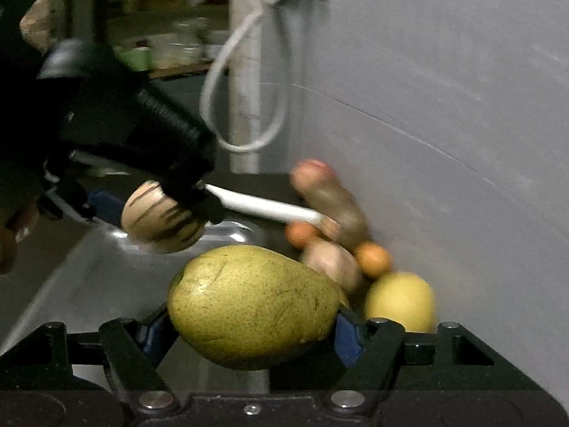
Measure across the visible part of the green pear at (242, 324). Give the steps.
True span: about 4.5 cm
Opposite edges: (222, 366), (278, 253)
Apparent span = sqrt((278 - 222)^2 + (366 - 253)^2) = 126 px
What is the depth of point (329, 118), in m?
0.48
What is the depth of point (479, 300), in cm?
16.6
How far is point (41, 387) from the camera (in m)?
0.05
